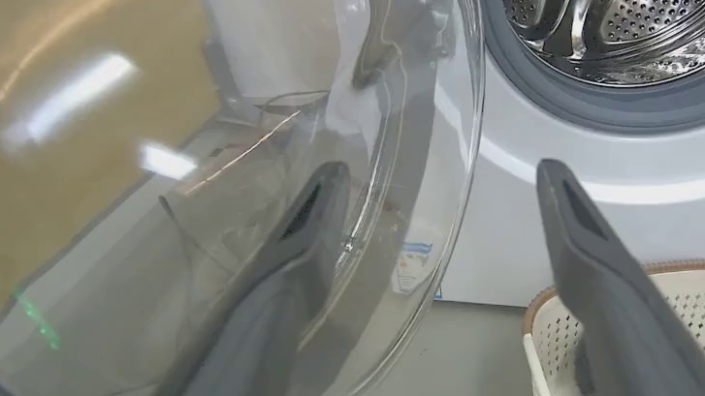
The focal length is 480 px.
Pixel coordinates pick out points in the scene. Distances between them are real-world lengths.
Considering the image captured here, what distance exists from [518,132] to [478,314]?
31.5 centimetres

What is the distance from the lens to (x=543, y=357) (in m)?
0.529

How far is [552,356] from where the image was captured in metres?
0.545

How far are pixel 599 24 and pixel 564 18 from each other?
61mm

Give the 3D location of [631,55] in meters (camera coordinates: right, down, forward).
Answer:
(0.468, -0.239, 0.714)

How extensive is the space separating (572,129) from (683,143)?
115mm

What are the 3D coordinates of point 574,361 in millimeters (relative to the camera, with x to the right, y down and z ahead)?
(259, 196, 541)

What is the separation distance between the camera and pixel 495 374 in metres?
0.620

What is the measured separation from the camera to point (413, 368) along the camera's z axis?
2.148 ft

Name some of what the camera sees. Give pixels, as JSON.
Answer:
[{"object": "door", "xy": [80, 102]}]

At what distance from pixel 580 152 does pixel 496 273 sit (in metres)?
0.209

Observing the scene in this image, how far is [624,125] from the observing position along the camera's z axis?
44.5 centimetres

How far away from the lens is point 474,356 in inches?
25.45

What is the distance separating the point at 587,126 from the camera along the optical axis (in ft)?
1.507

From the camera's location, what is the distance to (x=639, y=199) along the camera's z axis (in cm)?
47.4
